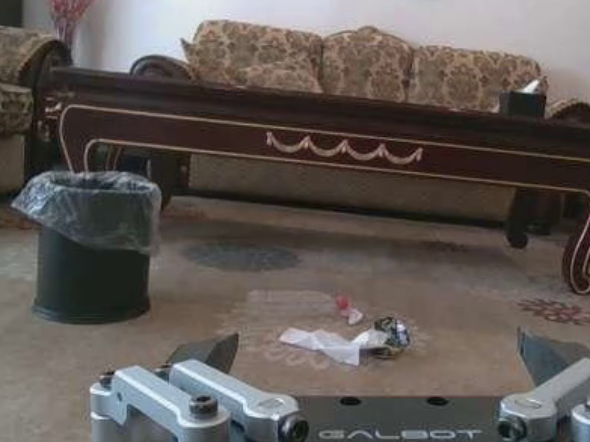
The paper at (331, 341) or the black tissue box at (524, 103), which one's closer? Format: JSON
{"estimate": "paper"}

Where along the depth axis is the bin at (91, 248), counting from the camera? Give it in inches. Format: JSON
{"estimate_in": 44.8}

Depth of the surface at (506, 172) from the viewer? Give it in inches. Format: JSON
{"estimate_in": 65.7}

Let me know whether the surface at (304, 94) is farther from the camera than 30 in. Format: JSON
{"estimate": true}

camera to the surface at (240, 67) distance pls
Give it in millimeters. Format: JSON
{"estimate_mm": 3385}

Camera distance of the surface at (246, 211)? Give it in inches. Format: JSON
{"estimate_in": 105.1}

